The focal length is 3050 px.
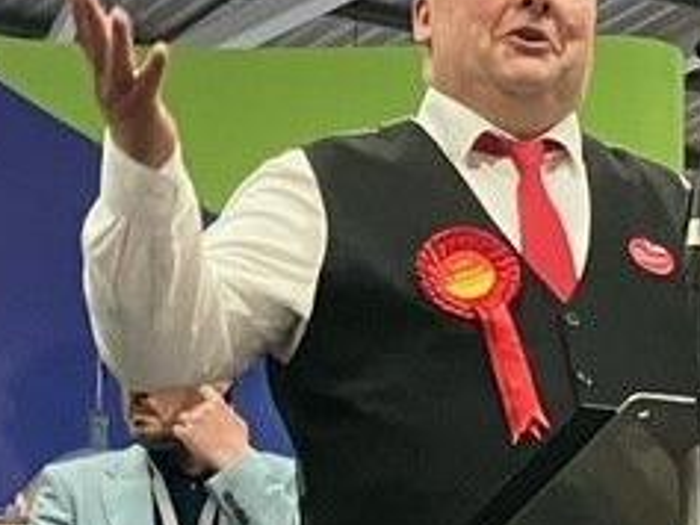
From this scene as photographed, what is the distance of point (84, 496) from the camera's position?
4747mm

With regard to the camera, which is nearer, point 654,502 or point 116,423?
point 654,502

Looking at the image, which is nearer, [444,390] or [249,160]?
[444,390]

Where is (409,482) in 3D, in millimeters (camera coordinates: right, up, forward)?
(47, -174, 2414)

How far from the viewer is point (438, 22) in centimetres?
269

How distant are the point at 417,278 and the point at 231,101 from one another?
2862mm

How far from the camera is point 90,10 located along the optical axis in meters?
2.18

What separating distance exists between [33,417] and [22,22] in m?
7.39

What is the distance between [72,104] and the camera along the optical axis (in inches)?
208

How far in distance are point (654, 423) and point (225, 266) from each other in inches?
16.8

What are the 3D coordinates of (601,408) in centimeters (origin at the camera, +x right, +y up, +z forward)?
(18, -10, 214)

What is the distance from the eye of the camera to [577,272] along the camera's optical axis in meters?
2.54

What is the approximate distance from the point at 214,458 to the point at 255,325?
2.21 meters

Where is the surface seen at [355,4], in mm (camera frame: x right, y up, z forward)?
(24, 1043, 12348)

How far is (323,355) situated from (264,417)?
8.85 feet

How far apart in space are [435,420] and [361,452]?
0.21 feet

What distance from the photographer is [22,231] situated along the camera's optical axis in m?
5.21

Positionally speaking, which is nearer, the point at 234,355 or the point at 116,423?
the point at 234,355

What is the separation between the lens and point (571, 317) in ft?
8.21

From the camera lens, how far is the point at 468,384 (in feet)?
7.99

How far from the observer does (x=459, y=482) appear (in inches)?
95.0
